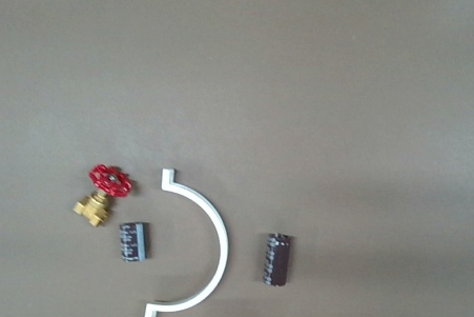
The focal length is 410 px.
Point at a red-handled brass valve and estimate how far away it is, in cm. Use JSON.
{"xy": [114, 183], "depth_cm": 48.4}
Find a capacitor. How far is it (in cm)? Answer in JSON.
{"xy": [276, 259], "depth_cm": 50.2}
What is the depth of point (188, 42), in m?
0.498
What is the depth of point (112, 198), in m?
0.523
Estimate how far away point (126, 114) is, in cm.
51.0
